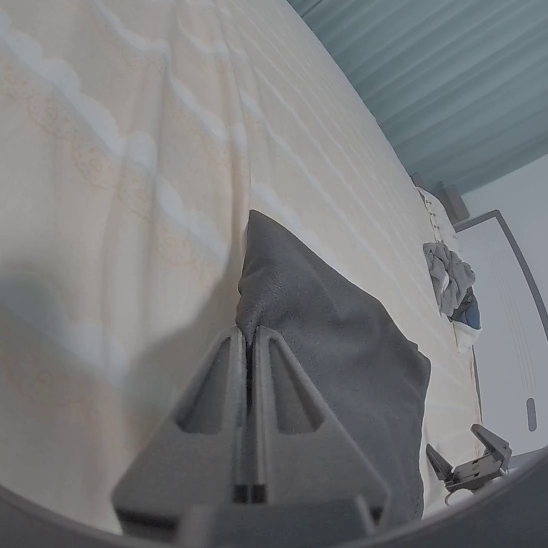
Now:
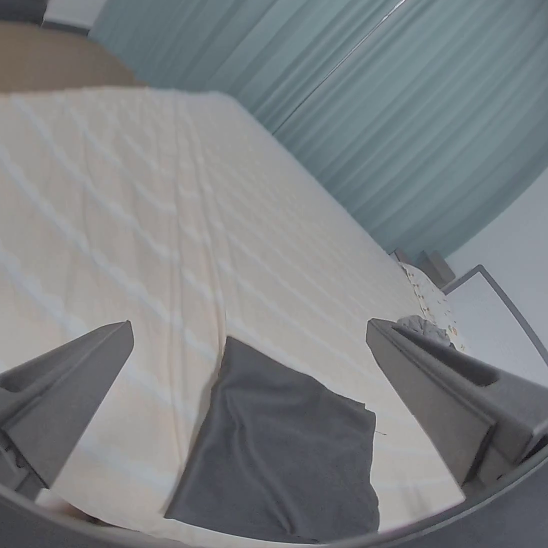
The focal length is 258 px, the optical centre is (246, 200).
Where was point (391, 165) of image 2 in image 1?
[428, 79]
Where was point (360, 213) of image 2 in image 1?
[384, 126]
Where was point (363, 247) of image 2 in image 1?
[390, 159]
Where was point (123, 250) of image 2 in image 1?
[53, 15]
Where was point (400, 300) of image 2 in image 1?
[422, 225]
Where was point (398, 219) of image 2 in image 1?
[423, 141]
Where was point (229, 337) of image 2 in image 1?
[257, 214]
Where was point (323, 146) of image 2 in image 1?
[356, 42]
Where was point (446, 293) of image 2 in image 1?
[457, 231]
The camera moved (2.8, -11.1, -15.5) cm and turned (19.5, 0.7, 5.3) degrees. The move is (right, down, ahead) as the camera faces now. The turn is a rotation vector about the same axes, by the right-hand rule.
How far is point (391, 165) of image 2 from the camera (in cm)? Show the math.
In image 1: (428, 79)
Lens distortion: too large to triangulate
Depth ~ 156.5 cm
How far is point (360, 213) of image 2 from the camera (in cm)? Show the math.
In image 1: (384, 126)
Lens distortion: too large to triangulate
Depth ~ 172.9 cm
